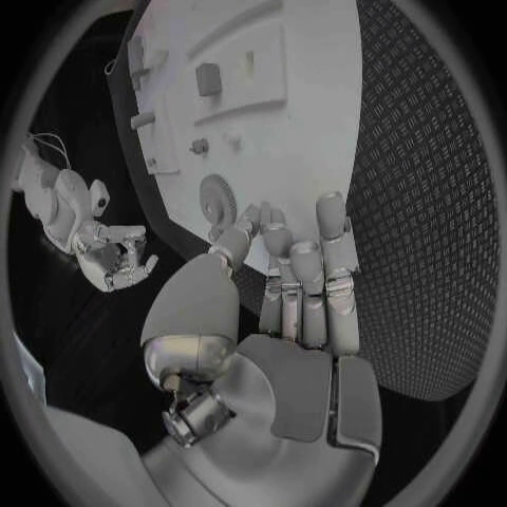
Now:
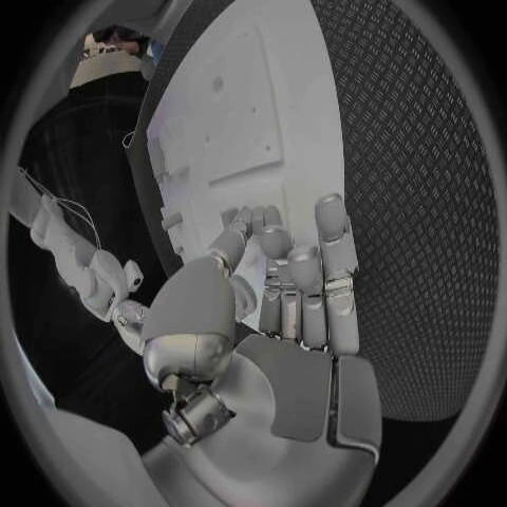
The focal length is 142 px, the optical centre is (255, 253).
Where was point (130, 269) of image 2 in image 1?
[96, 190]
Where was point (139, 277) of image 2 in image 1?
[105, 197]
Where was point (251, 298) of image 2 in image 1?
[228, 201]
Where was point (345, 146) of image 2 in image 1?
moved
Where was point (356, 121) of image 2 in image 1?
moved
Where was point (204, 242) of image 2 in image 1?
[176, 138]
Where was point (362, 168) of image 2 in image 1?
moved
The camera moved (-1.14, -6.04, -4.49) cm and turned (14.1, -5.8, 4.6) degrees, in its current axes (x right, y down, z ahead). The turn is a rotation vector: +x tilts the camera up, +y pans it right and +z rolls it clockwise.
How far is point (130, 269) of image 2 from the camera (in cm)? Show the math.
In image 1: (96, 190)
Lens distortion: too large to triangulate
Estimated depth ≈ 23.9 cm
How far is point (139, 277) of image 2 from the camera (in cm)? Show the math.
In image 1: (105, 197)
Lens distortion: too large to triangulate
Estimated depth ≈ 24.9 cm
